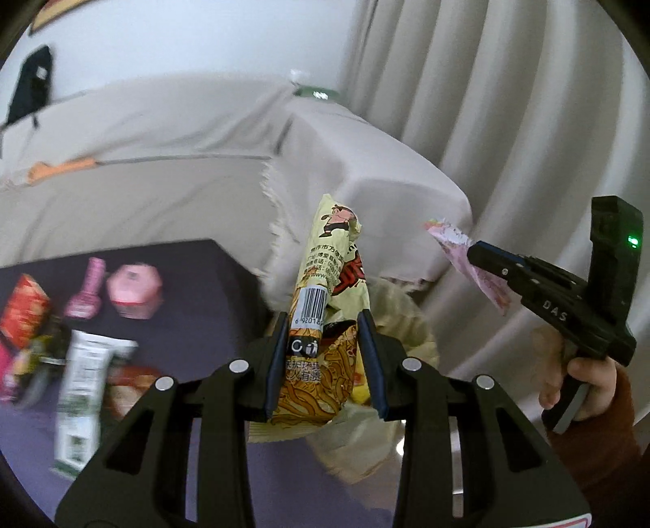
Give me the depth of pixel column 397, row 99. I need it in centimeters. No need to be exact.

60 centimeters.

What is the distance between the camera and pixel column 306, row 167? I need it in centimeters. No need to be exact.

49 centimeters.

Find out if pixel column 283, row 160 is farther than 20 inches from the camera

Yep.

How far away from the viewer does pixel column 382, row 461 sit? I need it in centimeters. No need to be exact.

20 centimeters.

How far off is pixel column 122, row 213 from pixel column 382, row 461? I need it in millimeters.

626 millimeters.

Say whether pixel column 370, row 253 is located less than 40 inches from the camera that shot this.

Yep.

